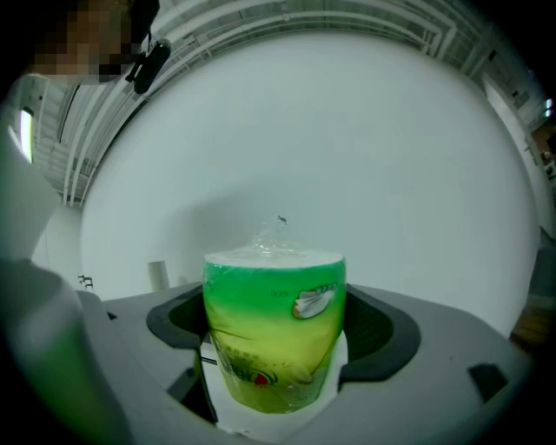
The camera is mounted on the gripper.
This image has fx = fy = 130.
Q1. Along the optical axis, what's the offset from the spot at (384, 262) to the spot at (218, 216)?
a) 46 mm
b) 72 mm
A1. b) 72 mm

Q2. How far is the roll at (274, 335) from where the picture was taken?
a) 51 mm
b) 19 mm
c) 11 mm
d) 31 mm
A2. a) 51 mm

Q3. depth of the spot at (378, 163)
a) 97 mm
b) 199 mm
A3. b) 199 mm

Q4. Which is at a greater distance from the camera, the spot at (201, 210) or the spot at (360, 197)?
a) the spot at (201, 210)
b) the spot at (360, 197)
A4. a) the spot at (201, 210)

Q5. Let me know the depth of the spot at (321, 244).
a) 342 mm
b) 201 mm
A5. b) 201 mm

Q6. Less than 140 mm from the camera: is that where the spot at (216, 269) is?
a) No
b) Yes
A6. b) Yes

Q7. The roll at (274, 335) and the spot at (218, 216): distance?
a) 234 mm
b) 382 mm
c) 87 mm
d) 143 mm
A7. a) 234 mm

